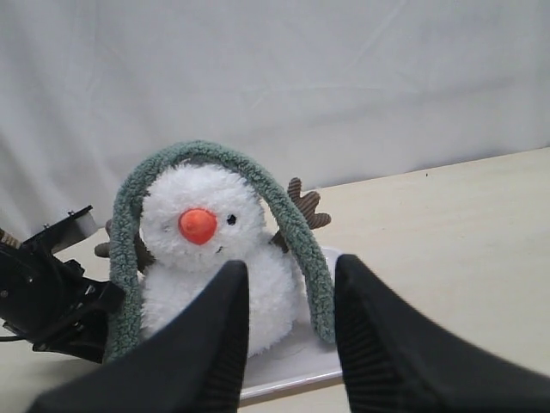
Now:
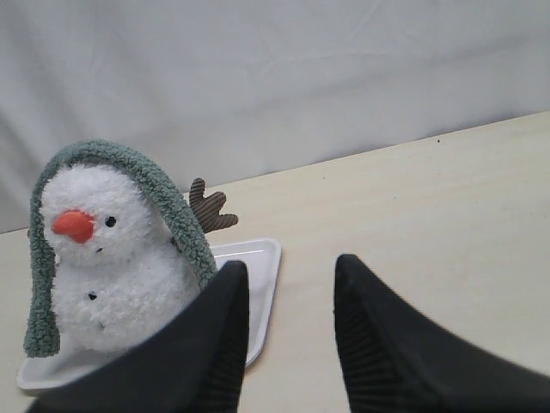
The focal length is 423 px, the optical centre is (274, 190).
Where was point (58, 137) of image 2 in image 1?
[50, 155]
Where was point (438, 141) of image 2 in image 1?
[426, 175]
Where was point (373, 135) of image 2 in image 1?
[363, 166]
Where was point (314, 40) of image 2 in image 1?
[309, 73]
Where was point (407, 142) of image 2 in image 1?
[397, 174]
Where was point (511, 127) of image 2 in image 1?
[497, 164]
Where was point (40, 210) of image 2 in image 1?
moved
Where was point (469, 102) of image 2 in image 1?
[457, 139]
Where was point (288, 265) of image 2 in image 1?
hidden
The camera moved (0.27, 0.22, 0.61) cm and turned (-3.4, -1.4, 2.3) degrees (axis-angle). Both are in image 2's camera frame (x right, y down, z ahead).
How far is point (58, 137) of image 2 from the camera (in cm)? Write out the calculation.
In image 1: (50, 155)
Lens distortion: small
Without the rotation = (50, 155) rotated by (3.4, 1.4, -2.3) degrees = (60, 139)
Shift in x = 60 − 58 = 2 px, too small to triangulate
Depth by eye ≈ 71.0 cm
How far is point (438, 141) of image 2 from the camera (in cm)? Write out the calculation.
In image 1: (426, 175)
Lens distortion: small
Without the rotation = (426, 175) rotated by (3.4, 1.4, -2.3) degrees = (437, 143)
Shift in y = 143 − 141 = 2 px, too small to triangulate
Depth by eye ≈ 65.8 cm
